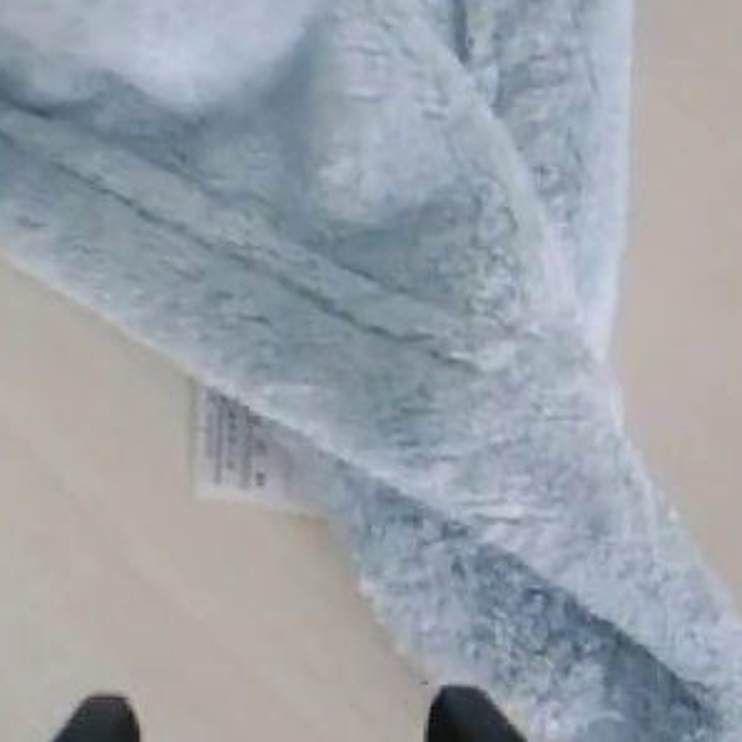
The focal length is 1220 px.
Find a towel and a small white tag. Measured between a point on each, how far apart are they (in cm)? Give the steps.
Towel: pixel (489, 407), depth ≈ 18.9 cm
Small white tag: pixel (235, 441), depth ≈ 21.0 cm
Offset in the image plane ≈ 4.0 cm
Depth offset = 21.0 - 18.9 = 2.1 cm
Total distance = √(offset in the image plane² + depth offset²) = √(4.0² + 2.1²) = 4.5 cm
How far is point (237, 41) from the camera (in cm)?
19.9
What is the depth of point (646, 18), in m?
0.181
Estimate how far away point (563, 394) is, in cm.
18.7
